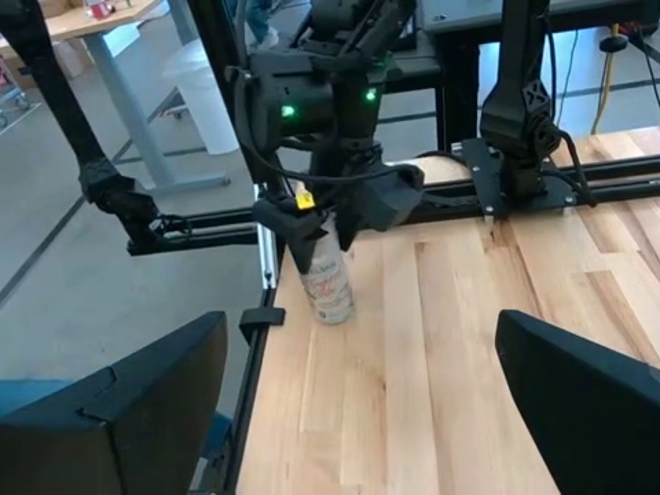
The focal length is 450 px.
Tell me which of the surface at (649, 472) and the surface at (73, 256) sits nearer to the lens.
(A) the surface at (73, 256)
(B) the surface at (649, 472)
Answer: B
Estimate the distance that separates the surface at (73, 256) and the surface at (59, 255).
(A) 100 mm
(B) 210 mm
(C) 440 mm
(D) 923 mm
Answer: A
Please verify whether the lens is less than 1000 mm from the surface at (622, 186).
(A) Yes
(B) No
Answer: A
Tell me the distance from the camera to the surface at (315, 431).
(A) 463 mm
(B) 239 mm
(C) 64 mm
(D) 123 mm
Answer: A
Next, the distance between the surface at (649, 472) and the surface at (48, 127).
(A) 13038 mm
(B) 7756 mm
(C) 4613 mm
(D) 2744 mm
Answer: C
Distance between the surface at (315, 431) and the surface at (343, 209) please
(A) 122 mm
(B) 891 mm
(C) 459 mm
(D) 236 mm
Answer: D
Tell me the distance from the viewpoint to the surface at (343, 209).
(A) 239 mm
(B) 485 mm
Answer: B
